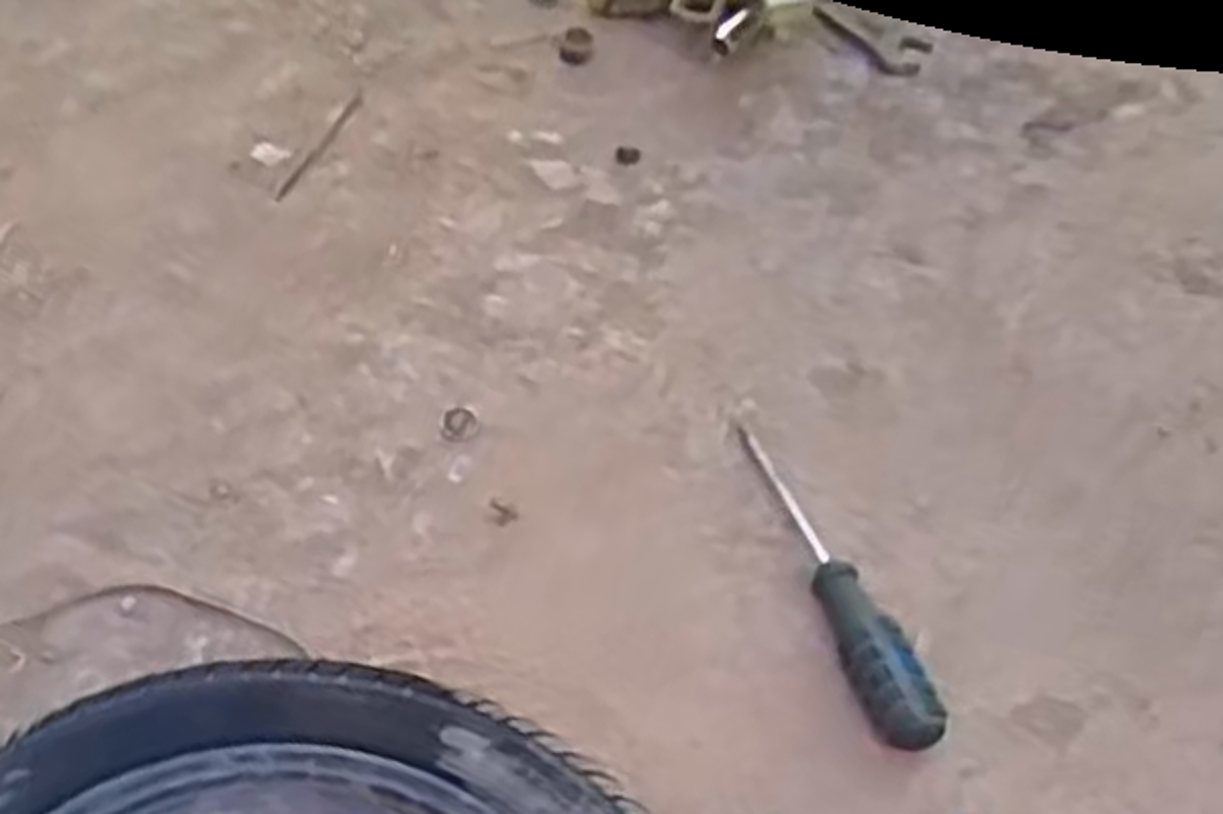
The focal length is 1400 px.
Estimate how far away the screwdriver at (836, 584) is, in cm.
64.5
